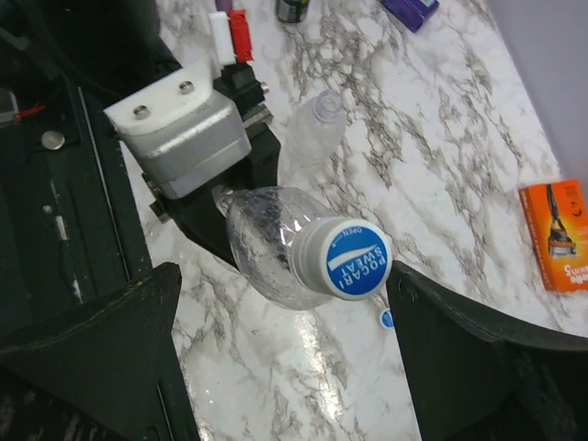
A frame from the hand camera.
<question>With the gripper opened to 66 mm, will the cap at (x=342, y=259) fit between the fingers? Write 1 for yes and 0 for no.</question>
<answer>1</answer>
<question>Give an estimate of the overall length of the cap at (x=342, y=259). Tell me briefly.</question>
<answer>Probably 38 mm.</answer>
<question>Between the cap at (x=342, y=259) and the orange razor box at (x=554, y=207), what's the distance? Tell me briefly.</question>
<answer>approx 630 mm</answer>
